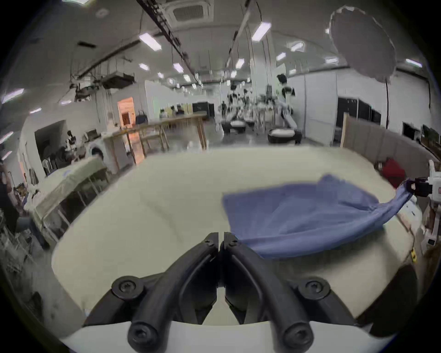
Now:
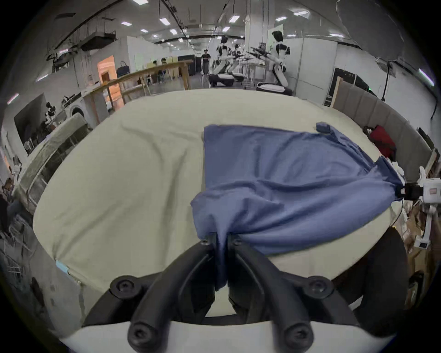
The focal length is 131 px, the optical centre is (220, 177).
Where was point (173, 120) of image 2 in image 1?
[190, 191]
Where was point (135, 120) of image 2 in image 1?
[154, 184]
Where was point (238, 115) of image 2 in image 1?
[251, 185]
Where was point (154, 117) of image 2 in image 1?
[172, 183]
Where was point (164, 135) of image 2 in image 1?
[182, 211]
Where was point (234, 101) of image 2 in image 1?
[247, 164]
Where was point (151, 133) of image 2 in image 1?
[170, 205]
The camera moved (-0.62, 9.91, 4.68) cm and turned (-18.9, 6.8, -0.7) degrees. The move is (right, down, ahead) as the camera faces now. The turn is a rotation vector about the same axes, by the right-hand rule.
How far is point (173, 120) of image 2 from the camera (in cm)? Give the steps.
Same point in image 1: (190, 191)
Lens distortion: too large to triangulate
Estimated depth ≈ 42.6 cm
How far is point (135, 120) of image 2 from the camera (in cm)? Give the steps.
Same point in image 1: (154, 184)
Lens distortion: too large to triangulate
Estimated depth ≈ 47.1 cm
